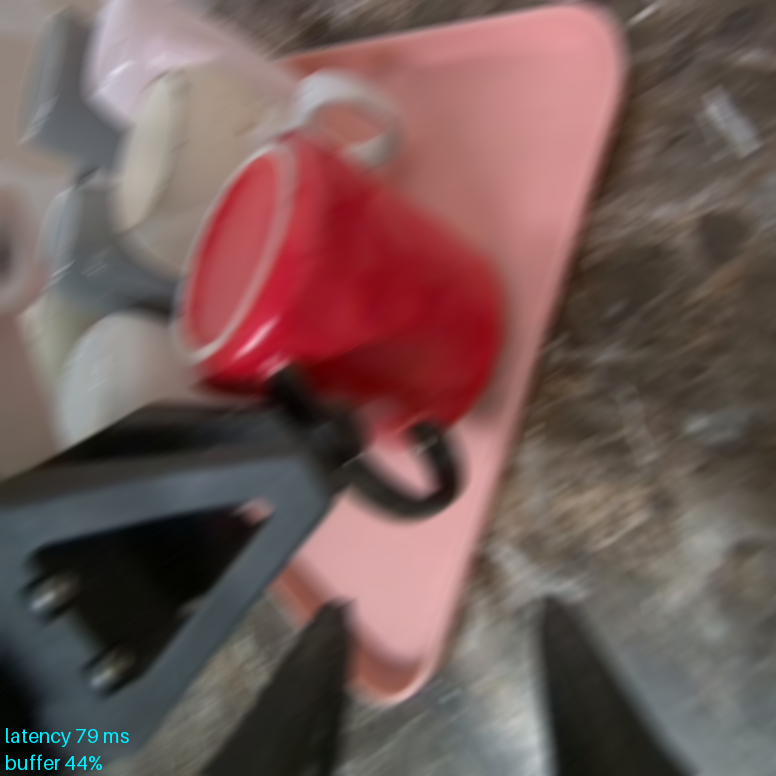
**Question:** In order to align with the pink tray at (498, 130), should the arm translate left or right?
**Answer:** right

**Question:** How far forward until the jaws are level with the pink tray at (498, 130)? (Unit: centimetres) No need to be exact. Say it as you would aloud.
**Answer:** sixteen centimetres

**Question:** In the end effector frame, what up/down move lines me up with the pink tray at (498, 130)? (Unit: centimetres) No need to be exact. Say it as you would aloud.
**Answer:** eight centimetres up

